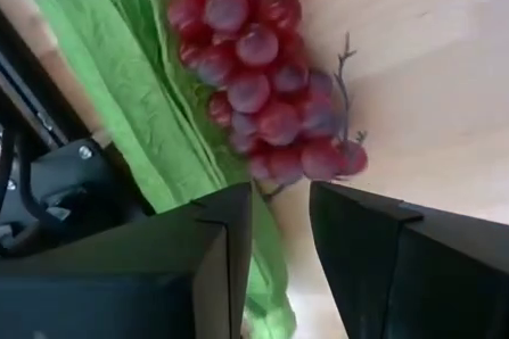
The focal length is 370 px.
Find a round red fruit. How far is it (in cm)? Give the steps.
Pixel: (322, 160)
Edges: (302, 159), (343, 159)
Span in pixels = 343 - 302 = 41 px
True span: about 2.0 cm
Distance from the camera = focal length * true span / span in pixels = 370 * 2.0 / 41 = 18.0 cm
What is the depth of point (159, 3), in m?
0.180
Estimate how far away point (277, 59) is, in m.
0.161
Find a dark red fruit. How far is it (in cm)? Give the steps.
Pixel: (256, 44)
Edges: (242, 61), (272, 31)
Span in pixels = sqrt((272 - 242)^2 + (61 - 31)^2) = 42 px
True span: about 1.7 cm
Distance from the camera = focal length * true span / span in pixels = 370 * 1.7 / 42 = 15.0 cm
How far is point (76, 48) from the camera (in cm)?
18.5
